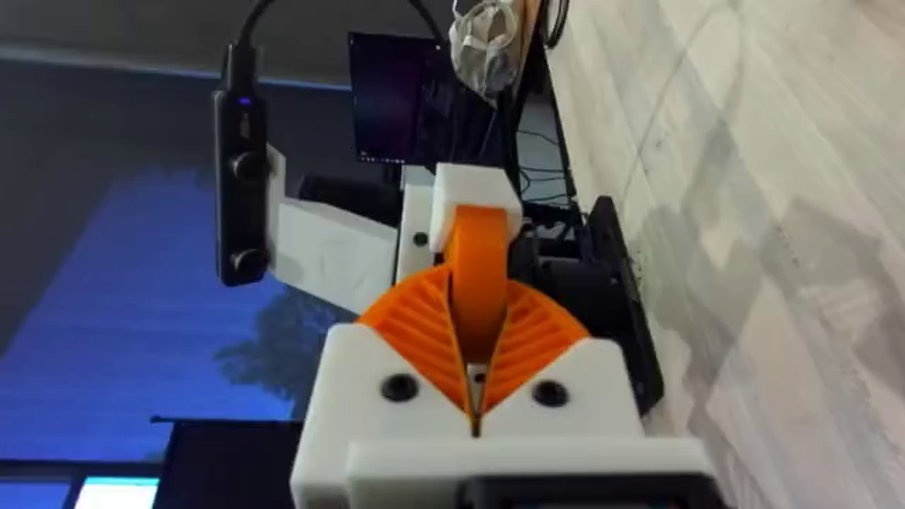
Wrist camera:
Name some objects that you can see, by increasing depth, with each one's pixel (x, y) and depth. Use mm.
clear plastic bag: [485, 50]; 1342 mm
black monitor: [214, 464]; 1627 mm
black monitor: [410, 106]; 1916 mm

